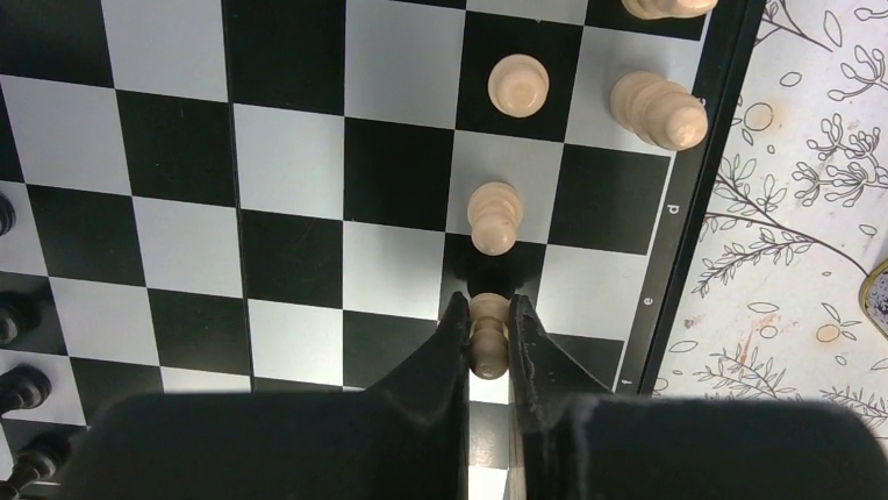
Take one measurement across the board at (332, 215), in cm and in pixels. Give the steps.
Actual size ~ 21.1 cm
Opposite edges: (16, 215), (701, 215)
Apparent size = 701 - 16 = 685 px
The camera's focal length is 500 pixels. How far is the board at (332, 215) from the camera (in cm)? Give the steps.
Depth = focal length * actual size / apparent size = 500 * 21.1 / 685 = 15.4 cm
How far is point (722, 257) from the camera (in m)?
0.175
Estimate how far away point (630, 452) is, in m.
0.031
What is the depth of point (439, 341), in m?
0.102
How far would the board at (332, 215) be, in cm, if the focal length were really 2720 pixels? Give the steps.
Depth = focal length * actual size / apparent size = 2720 * 21.1 / 685 = 83.8 cm
